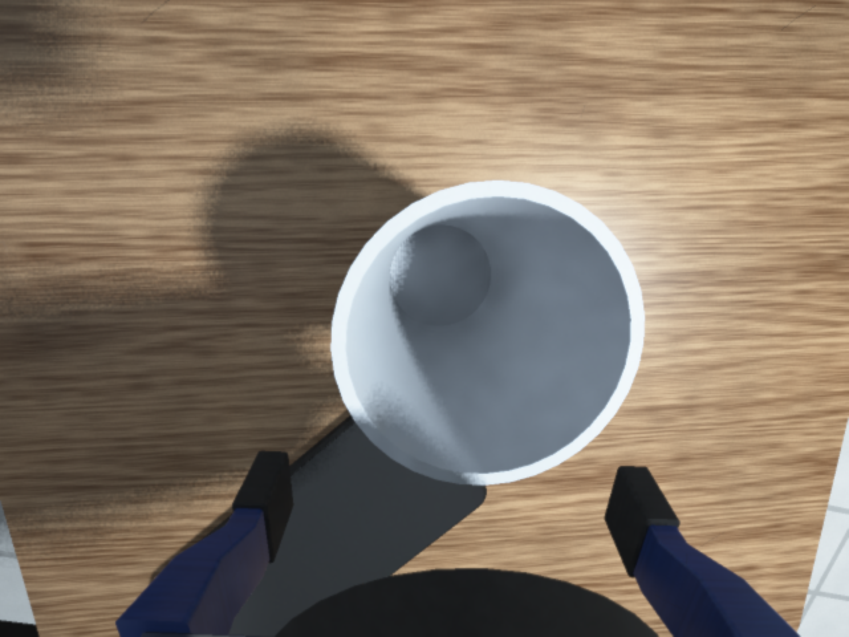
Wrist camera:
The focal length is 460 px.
1 inch forward along the gripper axis — would that still leave it short of the phone located at x=349, y=526?
A) No
B) Yes
Answer:
B)
Say the move that gets the fingers lined up with the phone located at x=349, y=526.
A) left: 2 inches; up: 3 inches
B) right: 2 inches; up: 3 inches
C) left: 2 inches; down: 3 inches
D) right: 2 inches; down: 3 inches
Answer:
C)
I need to know whether the cup located at x=487, y=332 is less than 4 inches from the hand's fingertips.
A) Yes
B) No
Answer:
A)
The surface at x=426, y=100 — how far ahead of the fingertips along the approach axis?
A) 8 inches
B) 4 inches
Answer:
B)
How big is the sideways gap from the hand to the surface at x=9, y=67, and which way?
A) left: 6 inches
B) right: 6 inches
Answer:
A)
To center the gripper on the surface at x=313, y=600, go left or right?
A) left
B) right
Answer:
A)
What is the forward (approach-axis) distance from the jaw tips to the surface at x=9, y=67?
A) 8 inches
B) 3 inches
C) 11 inches
D) 5 inches
Answer:
B)
